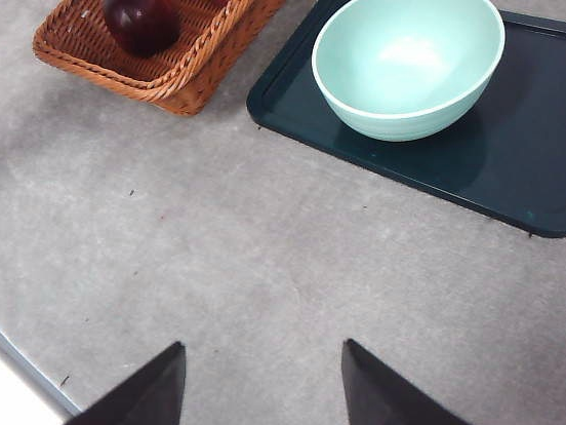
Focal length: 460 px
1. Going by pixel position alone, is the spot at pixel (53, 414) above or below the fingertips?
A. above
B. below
B.
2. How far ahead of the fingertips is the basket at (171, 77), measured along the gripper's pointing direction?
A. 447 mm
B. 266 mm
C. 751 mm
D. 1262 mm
B.
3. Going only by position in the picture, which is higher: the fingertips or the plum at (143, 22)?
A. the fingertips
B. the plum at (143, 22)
B.
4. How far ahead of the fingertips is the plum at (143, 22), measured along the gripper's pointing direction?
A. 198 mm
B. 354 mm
B.
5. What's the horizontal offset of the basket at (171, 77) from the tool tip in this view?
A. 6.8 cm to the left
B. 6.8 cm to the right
A.
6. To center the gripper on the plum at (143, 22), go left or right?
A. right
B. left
B.
